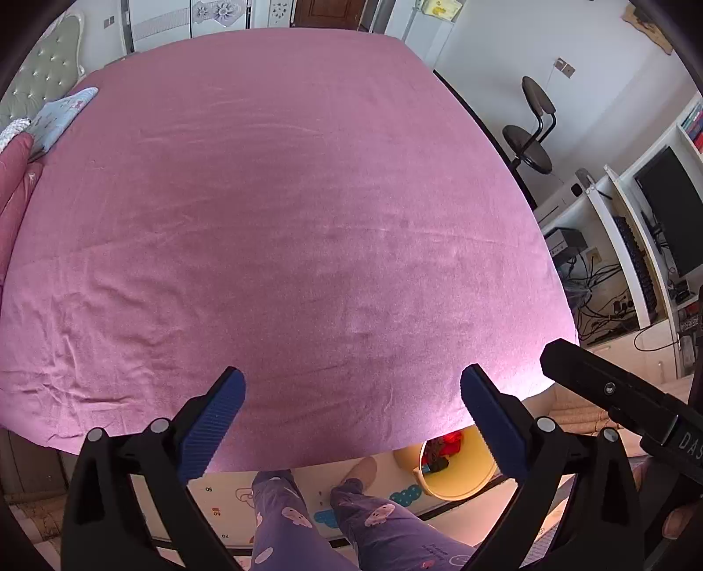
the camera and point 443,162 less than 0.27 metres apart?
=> No.
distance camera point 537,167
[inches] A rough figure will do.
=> Somewhere near 45 inches.
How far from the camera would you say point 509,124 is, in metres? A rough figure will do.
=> Roughly 1.52 metres from the viewpoint.
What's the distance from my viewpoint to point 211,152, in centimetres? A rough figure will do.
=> That's 46 centimetres.
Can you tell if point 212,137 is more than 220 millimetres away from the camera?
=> Yes.
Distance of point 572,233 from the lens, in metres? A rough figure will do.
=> Its depth is about 1.06 metres.
